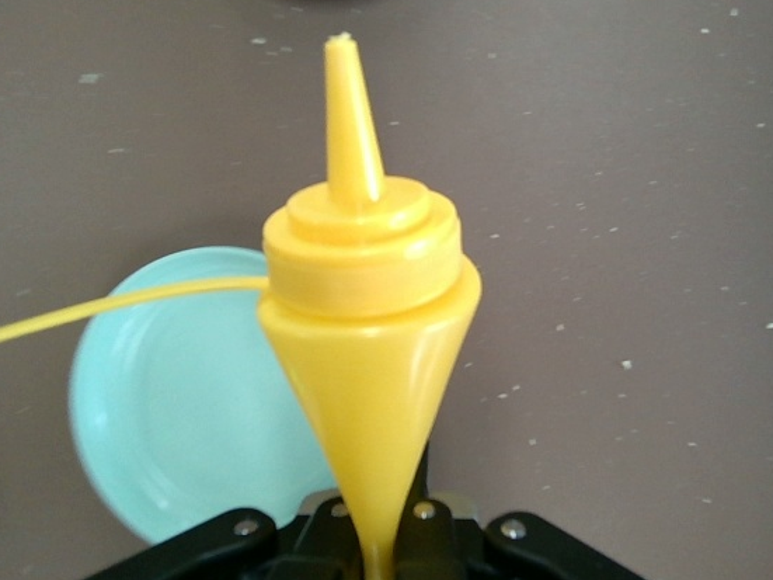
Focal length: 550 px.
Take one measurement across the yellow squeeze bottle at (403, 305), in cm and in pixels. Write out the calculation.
Physical size ~ 4.3 cm
Opposite edges: (277, 354), (478, 277)
Apparent size = sqrt((478 - 277)**2 + (354 - 277)**2) = 215 px
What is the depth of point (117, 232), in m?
0.358
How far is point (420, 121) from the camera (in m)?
0.336
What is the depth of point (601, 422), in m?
0.334
